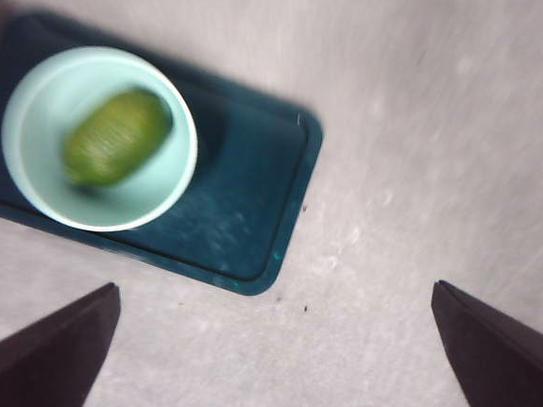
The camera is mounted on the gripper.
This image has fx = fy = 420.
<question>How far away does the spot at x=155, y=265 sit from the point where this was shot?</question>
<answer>I'd estimate 0.34 meters.</answer>
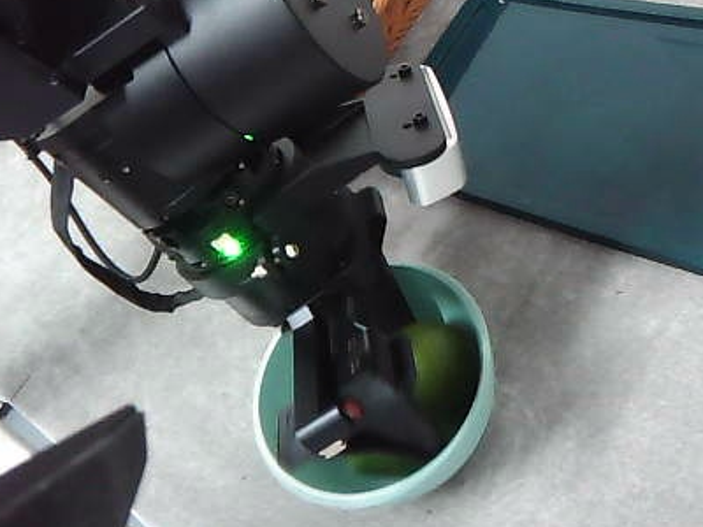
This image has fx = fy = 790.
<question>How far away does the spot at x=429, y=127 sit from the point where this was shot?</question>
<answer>I'd estimate 0.27 meters.</answer>
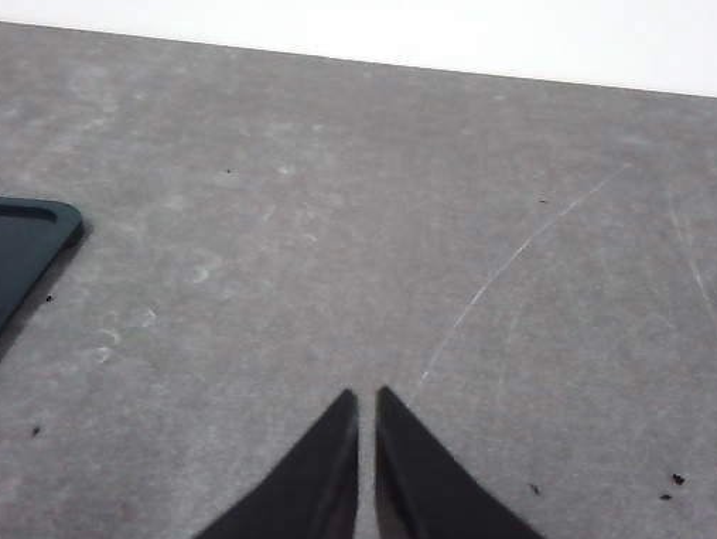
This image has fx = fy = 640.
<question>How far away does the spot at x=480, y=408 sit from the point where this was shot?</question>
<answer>I'd estimate 0.29 meters.</answer>
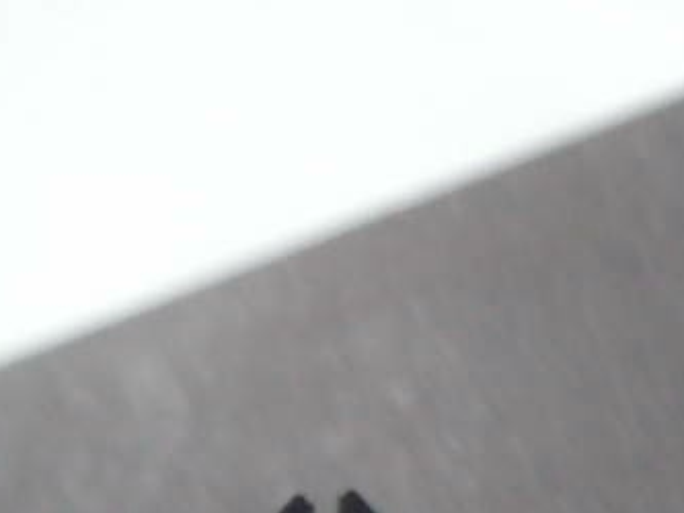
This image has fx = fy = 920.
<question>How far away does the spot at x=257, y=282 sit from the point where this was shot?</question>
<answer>I'd estimate 0.74 meters.</answer>
